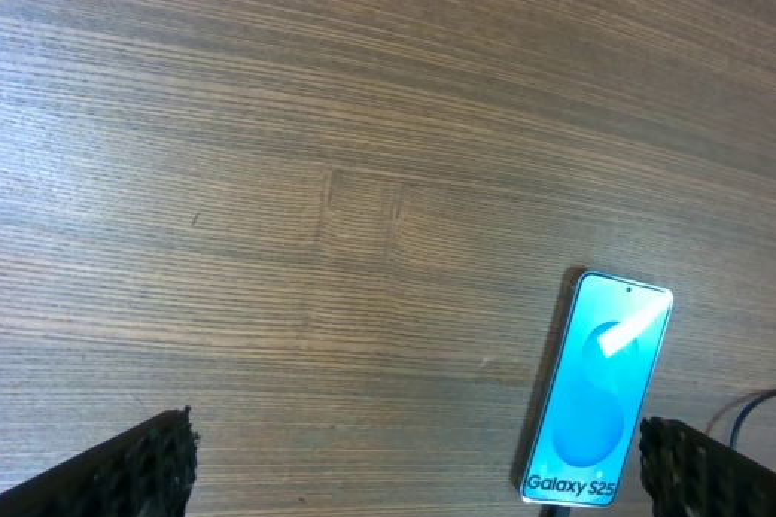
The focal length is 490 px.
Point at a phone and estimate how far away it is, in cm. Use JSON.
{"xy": [621, 307], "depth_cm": 29.4}
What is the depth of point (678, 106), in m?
0.298
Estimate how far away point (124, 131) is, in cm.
21.9
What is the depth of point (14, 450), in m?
0.222
